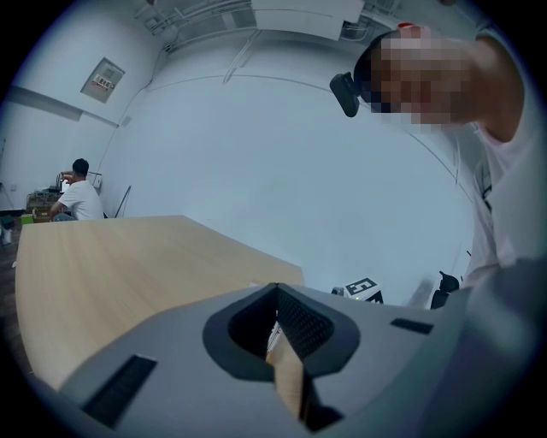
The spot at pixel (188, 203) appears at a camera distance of ninety centimetres.
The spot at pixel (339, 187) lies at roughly seventy-eight centimetres from the camera.
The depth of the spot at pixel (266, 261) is seventy-four centimetres.
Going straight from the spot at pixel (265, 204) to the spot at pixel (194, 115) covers one hundred four centimetres.
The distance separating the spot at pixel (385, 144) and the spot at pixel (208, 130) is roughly one hundred thirty-seven centimetres.
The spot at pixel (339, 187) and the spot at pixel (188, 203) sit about one hundred eleven centimetres from each other.
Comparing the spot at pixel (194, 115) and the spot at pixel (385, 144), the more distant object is the spot at pixel (194, 115).
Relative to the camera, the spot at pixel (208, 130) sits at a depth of eighty-four centimetres.
